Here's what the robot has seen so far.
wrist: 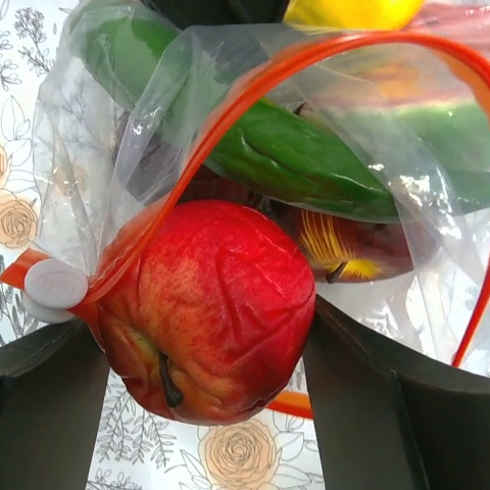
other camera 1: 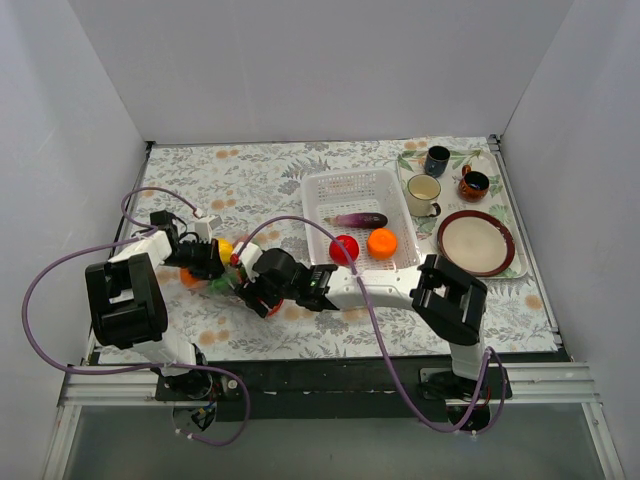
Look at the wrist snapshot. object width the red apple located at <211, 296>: 0.066 metres.
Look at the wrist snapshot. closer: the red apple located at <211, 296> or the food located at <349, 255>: The red apple.
